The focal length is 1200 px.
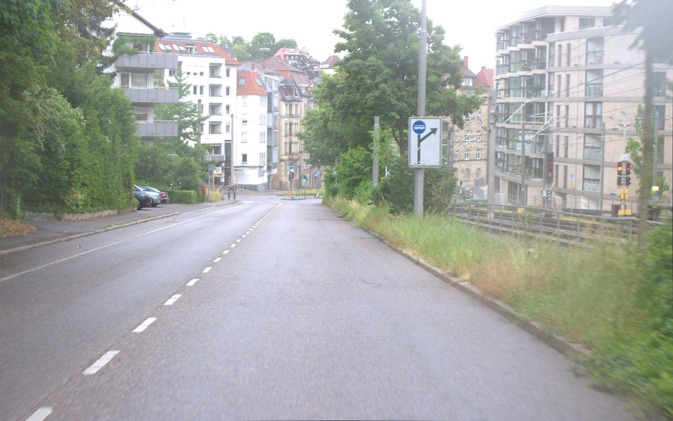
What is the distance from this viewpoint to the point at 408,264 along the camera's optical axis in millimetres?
24987

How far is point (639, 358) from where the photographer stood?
31.8 feet

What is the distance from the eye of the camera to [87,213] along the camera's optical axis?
153 feet

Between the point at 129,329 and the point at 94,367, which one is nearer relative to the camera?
the point at 94,367

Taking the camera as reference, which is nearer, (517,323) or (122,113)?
(517,323)

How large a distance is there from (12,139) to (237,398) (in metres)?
24.7

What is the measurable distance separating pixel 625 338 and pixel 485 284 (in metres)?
7.79

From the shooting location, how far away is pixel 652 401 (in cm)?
812

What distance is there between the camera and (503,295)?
52.9 feet

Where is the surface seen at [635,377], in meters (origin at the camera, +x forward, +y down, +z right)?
(8.94, 1.27, 2.25)

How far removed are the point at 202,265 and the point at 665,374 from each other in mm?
14998

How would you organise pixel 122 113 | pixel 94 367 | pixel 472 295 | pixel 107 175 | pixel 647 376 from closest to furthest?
pixel 647 376, pixel 94 367, pixel 472 295, pixel 107 175, pixel 122 113

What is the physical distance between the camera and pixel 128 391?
8832 millimetres

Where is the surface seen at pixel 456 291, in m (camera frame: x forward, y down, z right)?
(18.32, 1.29, 1.87)

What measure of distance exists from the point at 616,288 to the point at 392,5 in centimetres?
3134

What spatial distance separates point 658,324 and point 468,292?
25.4 feet

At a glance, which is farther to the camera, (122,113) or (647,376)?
(122,113)

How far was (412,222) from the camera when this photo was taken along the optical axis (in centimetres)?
3512

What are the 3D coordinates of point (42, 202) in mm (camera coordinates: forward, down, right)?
(44973, -133, -10926)

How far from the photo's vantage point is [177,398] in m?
8.87

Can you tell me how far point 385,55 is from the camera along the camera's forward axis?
40614mm

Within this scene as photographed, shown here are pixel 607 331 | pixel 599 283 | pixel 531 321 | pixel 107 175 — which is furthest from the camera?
pixel 107 175

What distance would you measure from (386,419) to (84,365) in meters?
3.23
